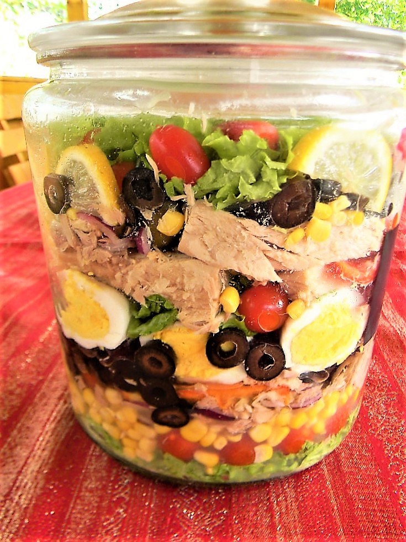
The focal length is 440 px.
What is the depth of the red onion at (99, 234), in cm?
20.0
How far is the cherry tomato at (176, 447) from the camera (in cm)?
23.3
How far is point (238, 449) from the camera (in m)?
0.221
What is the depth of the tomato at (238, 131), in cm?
18.7
